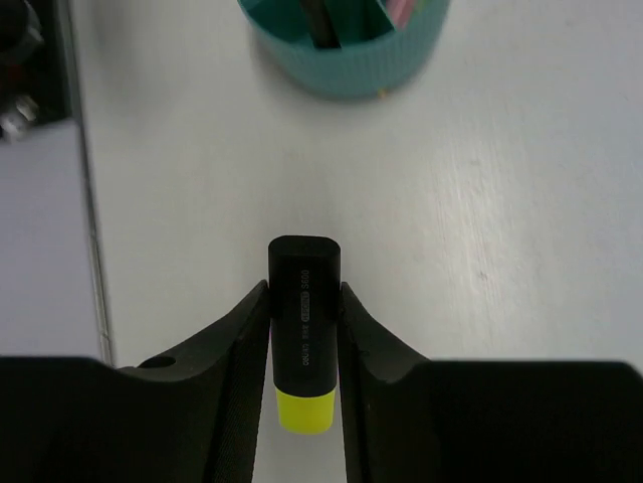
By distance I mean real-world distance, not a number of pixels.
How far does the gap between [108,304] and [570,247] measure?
411 mm

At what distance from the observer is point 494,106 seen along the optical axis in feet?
1.026

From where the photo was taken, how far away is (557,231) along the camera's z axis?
0.982 ft

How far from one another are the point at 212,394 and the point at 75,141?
424mm

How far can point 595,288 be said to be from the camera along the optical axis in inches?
11.50

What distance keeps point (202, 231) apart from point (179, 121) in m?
0.109

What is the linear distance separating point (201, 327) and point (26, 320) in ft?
0.646

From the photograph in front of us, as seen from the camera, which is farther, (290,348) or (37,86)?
(37,86)

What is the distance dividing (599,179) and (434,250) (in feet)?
0.435

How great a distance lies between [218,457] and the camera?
0.071 meters

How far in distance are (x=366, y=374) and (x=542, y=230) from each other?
0.936 feet

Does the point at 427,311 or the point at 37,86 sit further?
the point at 37,86

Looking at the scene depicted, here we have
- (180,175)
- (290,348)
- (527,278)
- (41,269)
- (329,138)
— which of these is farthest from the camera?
(41,269)

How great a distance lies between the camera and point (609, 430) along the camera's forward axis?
0.099ft

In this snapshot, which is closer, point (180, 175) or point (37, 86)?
point (180, 175)

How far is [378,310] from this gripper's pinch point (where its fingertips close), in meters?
0.188

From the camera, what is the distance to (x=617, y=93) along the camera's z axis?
295mm

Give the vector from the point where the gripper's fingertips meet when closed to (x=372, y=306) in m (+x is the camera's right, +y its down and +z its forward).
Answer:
(0.048, 0.032, 0.178)

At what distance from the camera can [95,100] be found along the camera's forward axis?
395 millimetres

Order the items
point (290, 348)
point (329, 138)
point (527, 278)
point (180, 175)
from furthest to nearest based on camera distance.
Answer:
point (180, 175)
point (329, 138)
point (527, 278)
point (290, 348)

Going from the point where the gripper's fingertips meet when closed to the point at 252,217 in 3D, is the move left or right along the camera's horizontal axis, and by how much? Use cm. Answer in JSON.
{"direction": "left", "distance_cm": 5.6}

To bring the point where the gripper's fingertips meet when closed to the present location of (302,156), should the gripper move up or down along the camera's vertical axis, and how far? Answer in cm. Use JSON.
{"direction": "up", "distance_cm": 9.6}

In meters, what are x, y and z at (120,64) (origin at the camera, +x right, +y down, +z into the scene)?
(-0.202, -0.183, 0.390)

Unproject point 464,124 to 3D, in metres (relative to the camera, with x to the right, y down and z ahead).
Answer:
(0.116, -0.100, 0.317)

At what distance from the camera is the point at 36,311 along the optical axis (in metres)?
0.397

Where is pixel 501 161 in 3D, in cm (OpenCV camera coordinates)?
(14.3, -6.8, 31.0)

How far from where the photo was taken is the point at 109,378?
0.130 ft
